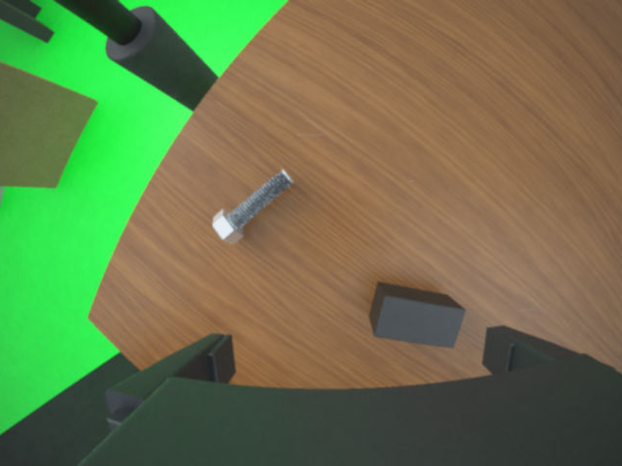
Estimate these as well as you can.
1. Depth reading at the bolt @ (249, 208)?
Roughly 30.0 centimetres from the viewpoint.
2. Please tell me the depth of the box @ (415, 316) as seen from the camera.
Its depth is about 26.1 centimetres.
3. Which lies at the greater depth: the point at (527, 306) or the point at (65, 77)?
The point at (65, 77).
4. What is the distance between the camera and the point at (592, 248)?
About 28.8 centimetres.
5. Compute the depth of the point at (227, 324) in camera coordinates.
That's 33.7 centimetres.
